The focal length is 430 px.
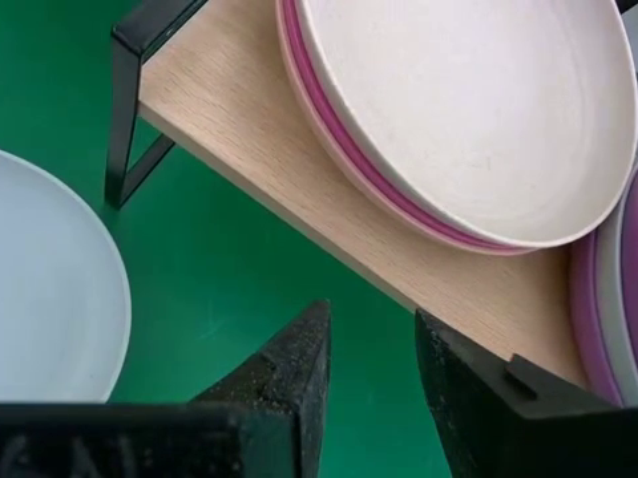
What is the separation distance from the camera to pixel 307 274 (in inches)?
12.91

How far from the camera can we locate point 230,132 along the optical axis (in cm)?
17.4

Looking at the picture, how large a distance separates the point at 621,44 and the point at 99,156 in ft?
1.03

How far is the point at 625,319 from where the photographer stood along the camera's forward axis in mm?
187

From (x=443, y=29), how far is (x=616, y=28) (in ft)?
0.32

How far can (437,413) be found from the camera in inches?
3.49

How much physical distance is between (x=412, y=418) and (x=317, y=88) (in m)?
0.28

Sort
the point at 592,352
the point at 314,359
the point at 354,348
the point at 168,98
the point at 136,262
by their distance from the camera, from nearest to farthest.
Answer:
the point at 314,359
the point at 168,98
the point at 592,352
the point at 136,262
the point at 354,348

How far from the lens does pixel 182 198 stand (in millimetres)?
302

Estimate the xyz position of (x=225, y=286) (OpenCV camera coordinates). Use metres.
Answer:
(-0.065, 0.033, 0.300)

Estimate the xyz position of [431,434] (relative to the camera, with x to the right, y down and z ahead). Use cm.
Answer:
(9.0, 15.7, 34.2)

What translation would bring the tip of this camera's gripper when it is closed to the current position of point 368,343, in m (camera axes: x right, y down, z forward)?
(0.027, 0.062, 0.228)

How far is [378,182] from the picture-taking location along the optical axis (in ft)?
0.53

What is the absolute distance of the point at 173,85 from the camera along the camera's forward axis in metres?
0.17

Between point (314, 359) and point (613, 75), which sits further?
point (613, 75)

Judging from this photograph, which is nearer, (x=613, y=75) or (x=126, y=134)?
(x=126, y=134)

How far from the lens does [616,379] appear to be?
0.19 metres

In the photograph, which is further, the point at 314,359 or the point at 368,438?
the point at 368,438

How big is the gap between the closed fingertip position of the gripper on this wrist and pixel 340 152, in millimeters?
73

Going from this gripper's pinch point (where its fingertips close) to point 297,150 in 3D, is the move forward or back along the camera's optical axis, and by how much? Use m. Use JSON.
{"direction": "forward", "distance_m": 0.076}

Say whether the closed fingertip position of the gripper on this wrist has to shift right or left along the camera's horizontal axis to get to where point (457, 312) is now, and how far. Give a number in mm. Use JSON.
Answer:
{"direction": "right", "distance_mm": 54}

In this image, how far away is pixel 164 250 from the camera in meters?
0.29

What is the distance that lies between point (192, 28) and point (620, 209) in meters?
0.21

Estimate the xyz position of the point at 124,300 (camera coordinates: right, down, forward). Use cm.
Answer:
(-11.4, 3.6, 25.2)

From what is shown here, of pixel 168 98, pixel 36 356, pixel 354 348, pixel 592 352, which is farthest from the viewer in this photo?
pixel 354 348

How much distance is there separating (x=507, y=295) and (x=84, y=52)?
0.31 meters

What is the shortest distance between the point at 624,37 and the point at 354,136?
0.18m
